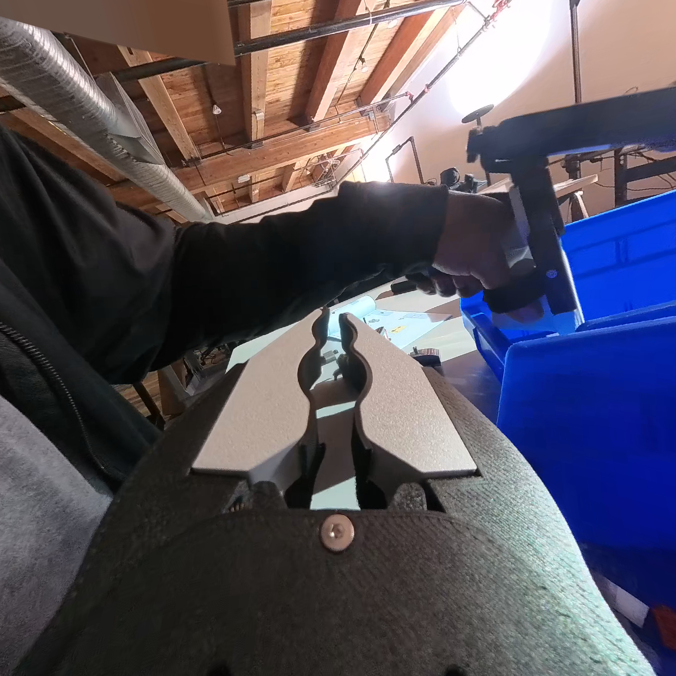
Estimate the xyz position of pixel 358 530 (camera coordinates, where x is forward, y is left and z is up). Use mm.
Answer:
(51, -4, -35)

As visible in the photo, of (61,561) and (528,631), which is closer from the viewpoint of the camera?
(528,631)

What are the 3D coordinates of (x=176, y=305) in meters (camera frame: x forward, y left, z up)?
(0.301, 0.171, 0.034)

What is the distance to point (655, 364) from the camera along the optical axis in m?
0.10

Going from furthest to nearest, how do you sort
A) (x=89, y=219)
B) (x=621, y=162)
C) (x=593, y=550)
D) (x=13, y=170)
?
(x=621, y=162), (x=89, y=219), (x=13, y=170), (x=593, y=550)

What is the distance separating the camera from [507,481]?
0.208ft

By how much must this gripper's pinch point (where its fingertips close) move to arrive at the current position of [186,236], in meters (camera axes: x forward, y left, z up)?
(0.148, 0.160, 0.093)

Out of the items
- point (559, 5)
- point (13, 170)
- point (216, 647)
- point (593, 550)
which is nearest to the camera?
point (216, 647)

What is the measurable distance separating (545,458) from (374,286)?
31.40 inches

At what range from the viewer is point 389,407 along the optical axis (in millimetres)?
81

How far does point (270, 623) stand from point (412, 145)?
519.3 cm

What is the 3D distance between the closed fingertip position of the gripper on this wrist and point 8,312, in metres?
0.19

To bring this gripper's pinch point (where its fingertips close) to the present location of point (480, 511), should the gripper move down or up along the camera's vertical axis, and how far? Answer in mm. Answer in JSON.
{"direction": "down", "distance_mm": 50}

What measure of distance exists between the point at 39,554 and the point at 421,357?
0.31 m

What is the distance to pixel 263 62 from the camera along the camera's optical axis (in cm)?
335.5

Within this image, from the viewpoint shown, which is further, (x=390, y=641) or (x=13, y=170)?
(x=13, y=170)

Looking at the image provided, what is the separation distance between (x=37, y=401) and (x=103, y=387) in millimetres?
49

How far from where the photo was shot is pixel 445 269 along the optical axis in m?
0.23

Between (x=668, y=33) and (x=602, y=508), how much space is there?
13.640ft

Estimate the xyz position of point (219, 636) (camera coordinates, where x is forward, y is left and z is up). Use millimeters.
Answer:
(39, 16, -41)

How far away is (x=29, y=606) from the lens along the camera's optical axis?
132 mm

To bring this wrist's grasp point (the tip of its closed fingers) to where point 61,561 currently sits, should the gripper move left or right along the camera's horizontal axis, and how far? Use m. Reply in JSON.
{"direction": "left", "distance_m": 0.151}

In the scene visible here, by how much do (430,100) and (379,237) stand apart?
5911 mm

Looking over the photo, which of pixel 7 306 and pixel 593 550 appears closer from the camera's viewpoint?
pixel 593 550

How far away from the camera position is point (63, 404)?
18.4cm

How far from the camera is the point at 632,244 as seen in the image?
26.9 cm

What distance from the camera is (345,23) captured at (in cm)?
285.5
